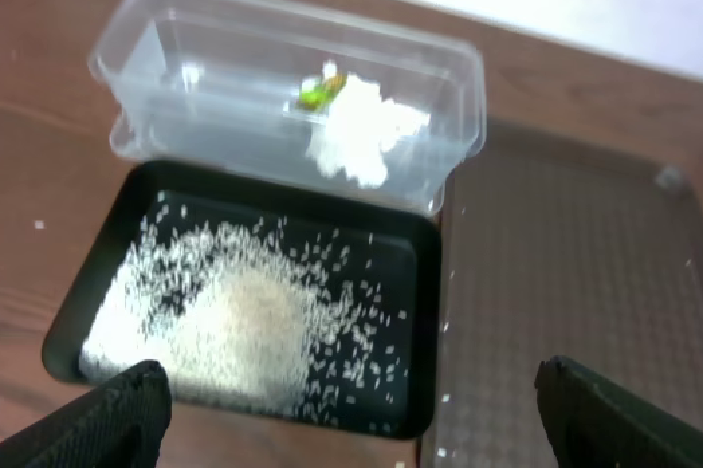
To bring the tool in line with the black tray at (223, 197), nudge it left.
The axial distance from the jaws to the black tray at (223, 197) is 11.6 in.
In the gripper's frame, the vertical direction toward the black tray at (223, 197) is down.
